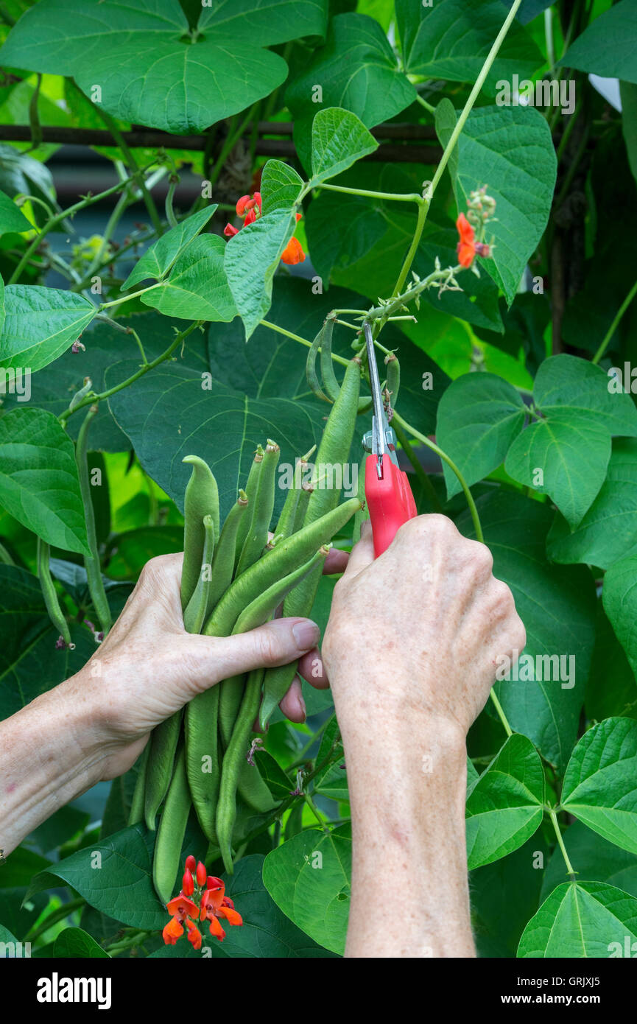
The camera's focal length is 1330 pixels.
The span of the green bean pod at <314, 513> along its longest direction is 24 cm.
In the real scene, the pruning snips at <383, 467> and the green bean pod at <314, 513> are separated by 6 cm, point to point.
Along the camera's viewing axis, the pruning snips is 82 cm out.
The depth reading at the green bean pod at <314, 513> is 85 cm.
